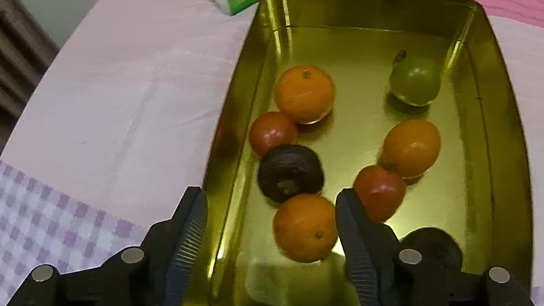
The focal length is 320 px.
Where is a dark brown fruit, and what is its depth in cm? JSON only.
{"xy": [290, 172], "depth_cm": 16.9}
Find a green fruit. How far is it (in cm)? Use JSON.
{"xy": [415, 81], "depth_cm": 19.1}
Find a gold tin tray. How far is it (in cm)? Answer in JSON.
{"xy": [508, 123], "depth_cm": 15.4}
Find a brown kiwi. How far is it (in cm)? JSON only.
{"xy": [433, 244], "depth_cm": 13.6}
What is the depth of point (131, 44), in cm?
29.6
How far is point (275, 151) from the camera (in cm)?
17.3
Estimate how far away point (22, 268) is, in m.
0.19
